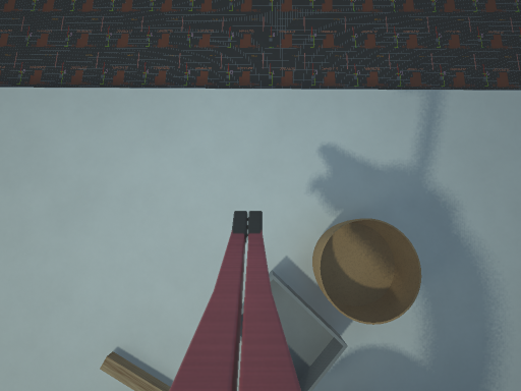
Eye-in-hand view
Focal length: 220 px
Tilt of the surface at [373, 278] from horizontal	0 degrees
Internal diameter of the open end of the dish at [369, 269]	0.092 m
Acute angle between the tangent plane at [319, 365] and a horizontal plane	89 degrees
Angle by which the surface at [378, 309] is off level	86 degrees
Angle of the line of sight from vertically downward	8 degrees
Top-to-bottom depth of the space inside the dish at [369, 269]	0.036 m
